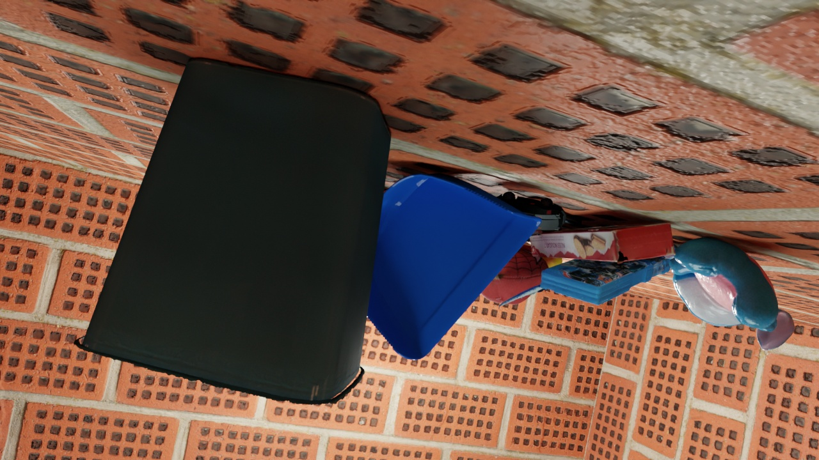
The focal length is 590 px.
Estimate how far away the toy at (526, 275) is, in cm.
105.8
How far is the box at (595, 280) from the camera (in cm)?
89.2
